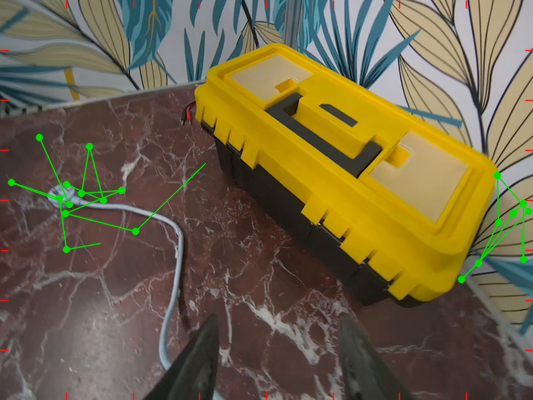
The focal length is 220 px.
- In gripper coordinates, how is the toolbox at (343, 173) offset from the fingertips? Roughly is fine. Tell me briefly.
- Roughly 61 mm right, 11 mm up and 138 mm forward.
